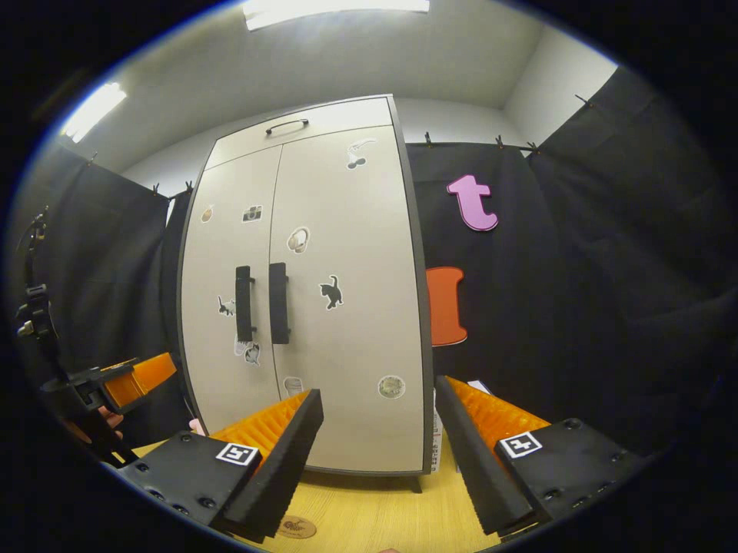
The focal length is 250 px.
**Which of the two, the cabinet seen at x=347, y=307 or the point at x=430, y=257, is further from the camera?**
The point at x=430, y=257

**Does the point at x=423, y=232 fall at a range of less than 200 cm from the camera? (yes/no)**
Yes

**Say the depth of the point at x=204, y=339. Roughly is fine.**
39 cm

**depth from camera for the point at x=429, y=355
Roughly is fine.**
34 cm

